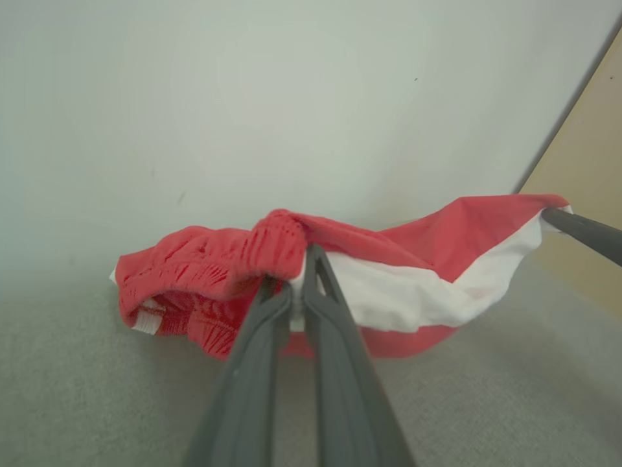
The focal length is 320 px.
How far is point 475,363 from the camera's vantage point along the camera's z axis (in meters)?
0.31

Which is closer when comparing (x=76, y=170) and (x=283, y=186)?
(x=76, y=170)

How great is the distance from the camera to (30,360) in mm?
188

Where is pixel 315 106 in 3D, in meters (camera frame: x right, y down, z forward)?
(0.006, -0.167, 0.414)

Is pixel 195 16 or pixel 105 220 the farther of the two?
pixel 105 220

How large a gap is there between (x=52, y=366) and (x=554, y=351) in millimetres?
489

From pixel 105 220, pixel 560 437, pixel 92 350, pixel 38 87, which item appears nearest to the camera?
pixel 92 350

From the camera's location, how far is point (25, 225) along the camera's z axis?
0.915ft

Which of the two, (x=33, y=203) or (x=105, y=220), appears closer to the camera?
(x=33, y=203)

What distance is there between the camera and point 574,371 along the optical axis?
0.35 metres

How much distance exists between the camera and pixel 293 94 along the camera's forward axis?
1.254 ft

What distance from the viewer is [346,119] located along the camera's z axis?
0.46 metres

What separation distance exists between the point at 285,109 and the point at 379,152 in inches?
8.45

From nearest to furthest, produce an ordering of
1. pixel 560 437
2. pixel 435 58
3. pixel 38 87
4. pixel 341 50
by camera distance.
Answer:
pixel 38 87
pixel 560 437
pixel 341 50
pixel 435 58

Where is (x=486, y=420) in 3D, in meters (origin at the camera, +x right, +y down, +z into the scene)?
(0.136, 0.146, 0.253)

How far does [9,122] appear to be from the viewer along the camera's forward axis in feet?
0.77

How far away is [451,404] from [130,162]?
0.36 meters

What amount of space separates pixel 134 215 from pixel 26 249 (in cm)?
10.5

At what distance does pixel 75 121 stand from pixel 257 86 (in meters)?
0.18

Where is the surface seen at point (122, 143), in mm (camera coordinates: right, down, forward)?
(-184, -88, 295)

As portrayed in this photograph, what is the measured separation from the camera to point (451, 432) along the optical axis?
0.763ft

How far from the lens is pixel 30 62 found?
0.731 feet

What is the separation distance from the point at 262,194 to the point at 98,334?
26.5 centimetres
